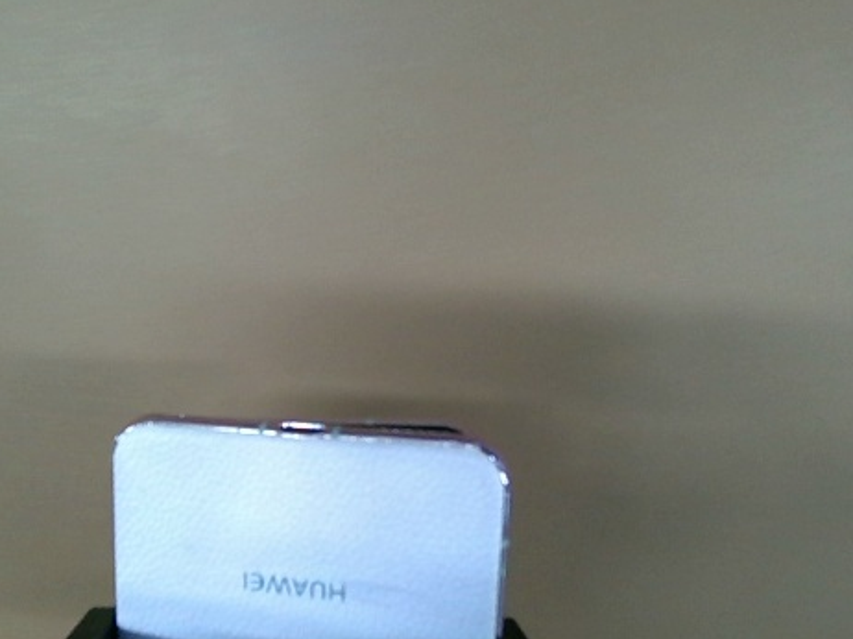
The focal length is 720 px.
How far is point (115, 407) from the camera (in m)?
0.228
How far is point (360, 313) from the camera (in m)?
0.220
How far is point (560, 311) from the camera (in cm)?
21.9
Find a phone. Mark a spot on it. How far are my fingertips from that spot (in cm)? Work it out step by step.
Where the fingertips would meet: at (312, 637), depth ≈ 16.4 cm
Phone: at (311, 569), depth ≈ 12.8 cm
Ahead = object depth - fingertip depth = 12.8 - 16.4 = -3.6 cm
Right of the fingertips ≈ 0.2 cm
Down from the fingertips ≈ -2.5 cm
Straight-line distance = √(ahead² + right² + down²) = √((-3.6)² + 0.2² + (-2.5)²) = 4.4 cm
